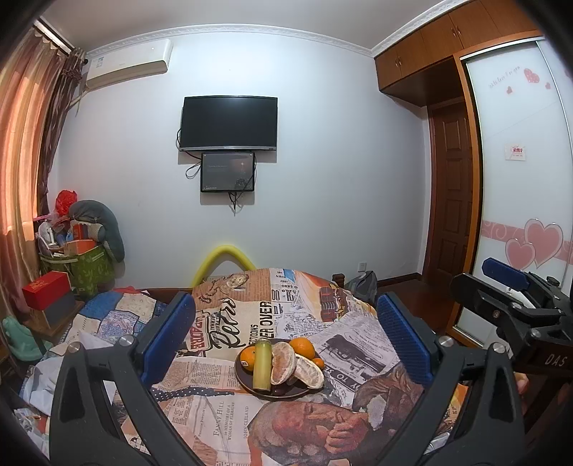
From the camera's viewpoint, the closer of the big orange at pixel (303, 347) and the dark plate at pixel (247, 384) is the dark plate.
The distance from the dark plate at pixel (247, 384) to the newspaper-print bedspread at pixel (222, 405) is 76 millimetres.
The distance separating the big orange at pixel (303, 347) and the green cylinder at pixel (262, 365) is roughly 102 millimetres.
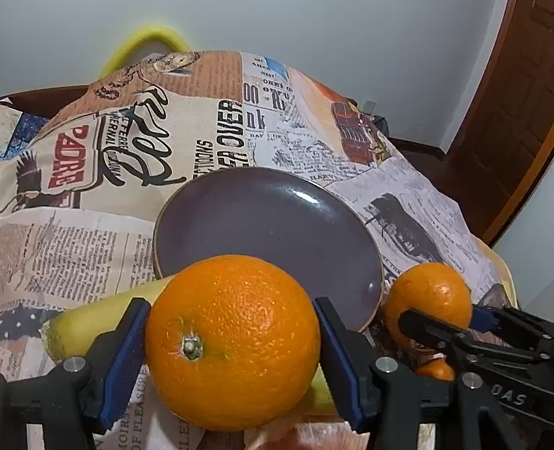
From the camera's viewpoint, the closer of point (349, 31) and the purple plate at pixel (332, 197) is the purple plate at pixel (332, 197).
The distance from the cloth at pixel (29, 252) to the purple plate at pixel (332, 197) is 281 millimetres.
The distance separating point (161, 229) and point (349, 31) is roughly 1608 millimetres.
